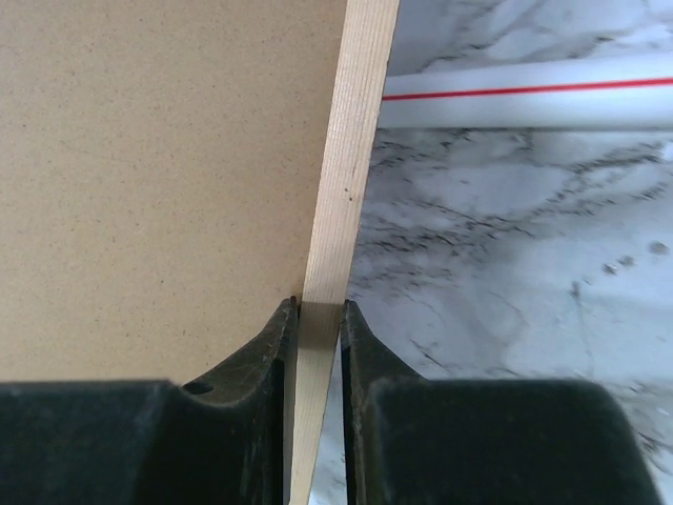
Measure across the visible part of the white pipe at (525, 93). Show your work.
True size: about 2.4 cm
Endpoints: (524, 65), (527, 127)
Size in the image = sqrt((527 - 524)^2 + (127 - 65)^2) = 62 px
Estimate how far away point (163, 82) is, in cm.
13.9
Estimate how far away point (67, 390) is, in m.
0.034
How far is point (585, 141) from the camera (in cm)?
17.3
